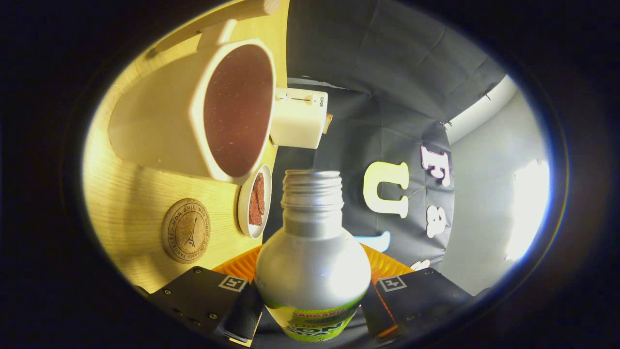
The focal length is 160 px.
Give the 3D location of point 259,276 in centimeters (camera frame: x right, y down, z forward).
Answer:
(-3.1, 6.2, 7.1)

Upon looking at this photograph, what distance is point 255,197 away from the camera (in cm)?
32.1

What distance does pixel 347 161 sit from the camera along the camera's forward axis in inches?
29.05

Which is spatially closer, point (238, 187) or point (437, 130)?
point (238, 187)

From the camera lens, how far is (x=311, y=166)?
0.702 metres

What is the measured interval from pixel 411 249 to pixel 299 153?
2.889 ft

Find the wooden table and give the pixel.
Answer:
(126, 203)

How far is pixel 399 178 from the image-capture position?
77.1 cm

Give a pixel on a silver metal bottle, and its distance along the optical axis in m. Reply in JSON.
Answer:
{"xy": [312, 261], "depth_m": 0.067}

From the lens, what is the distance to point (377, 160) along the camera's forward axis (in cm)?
76.8

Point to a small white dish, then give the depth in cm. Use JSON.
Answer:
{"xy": [254, 201], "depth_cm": 31.2}

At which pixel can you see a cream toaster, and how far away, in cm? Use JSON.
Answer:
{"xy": [299, 118], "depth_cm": 34.3}

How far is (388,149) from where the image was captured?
31.34 inches

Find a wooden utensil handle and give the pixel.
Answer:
(218, 19)

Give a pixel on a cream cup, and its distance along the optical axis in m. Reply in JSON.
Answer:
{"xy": [193, 116], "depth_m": 0.031}

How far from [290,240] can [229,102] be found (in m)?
0.119

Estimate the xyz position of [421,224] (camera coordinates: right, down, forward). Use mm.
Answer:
(645, 299, 757)

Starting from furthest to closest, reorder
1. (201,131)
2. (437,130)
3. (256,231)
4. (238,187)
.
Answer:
(437,130) → (256,231) → (238,187) → (201,131)

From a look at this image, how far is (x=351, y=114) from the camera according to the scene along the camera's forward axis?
0.802 m

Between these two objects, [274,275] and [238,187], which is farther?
[238,187]

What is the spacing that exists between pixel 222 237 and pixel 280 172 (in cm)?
48.5

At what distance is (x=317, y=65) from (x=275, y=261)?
973 mm

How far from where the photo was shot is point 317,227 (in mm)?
76
